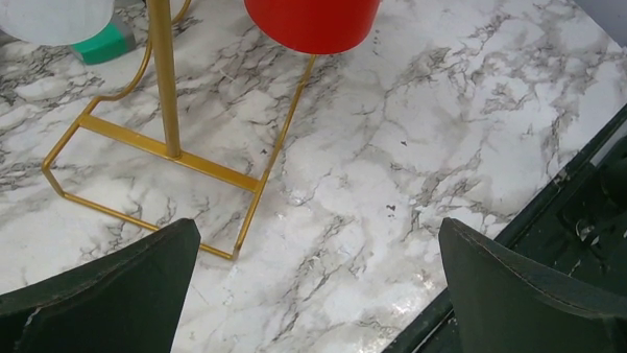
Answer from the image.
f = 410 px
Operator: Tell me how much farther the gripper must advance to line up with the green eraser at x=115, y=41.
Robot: 26.1 centimeters.
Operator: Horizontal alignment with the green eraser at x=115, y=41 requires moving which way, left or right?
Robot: Left.
